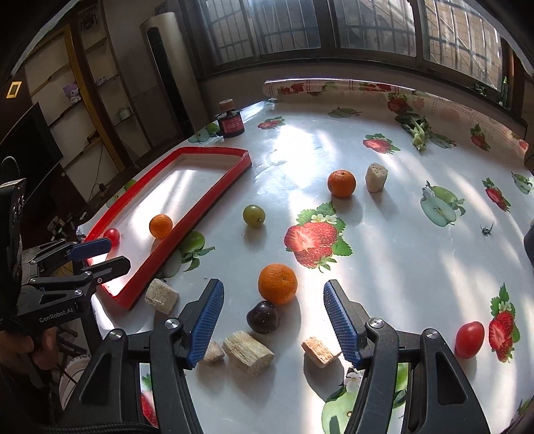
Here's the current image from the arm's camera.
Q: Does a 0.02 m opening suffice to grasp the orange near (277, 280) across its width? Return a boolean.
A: False
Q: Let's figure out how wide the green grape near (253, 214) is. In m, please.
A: 0.03 m.
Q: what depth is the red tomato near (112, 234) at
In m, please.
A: 0.26 m.
